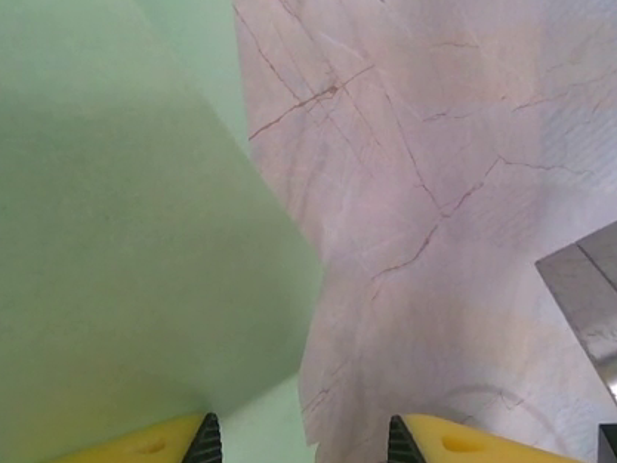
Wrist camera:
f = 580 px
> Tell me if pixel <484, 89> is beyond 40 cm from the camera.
nope
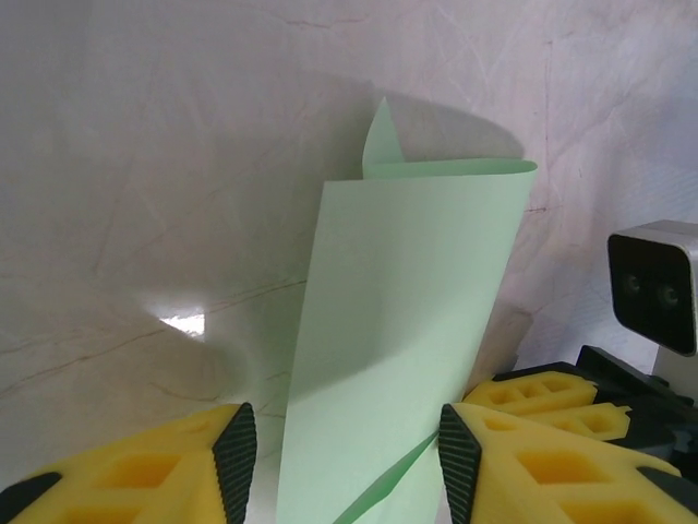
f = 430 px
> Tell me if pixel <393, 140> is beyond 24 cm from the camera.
nope
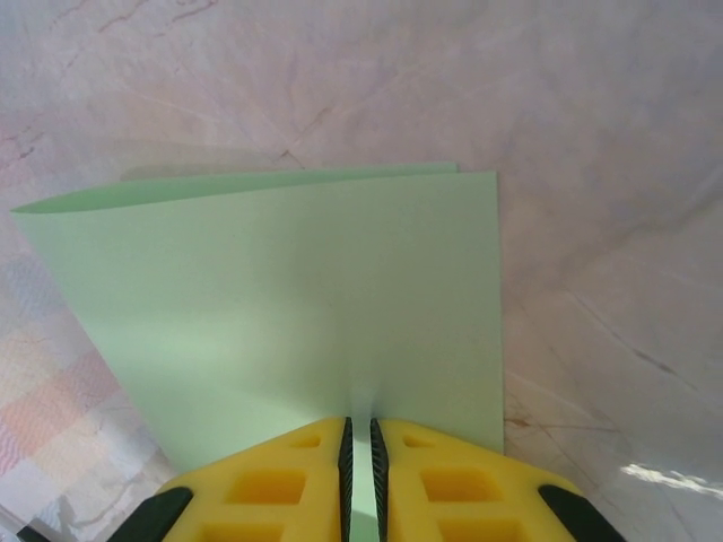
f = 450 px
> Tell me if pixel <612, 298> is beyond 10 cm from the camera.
nope
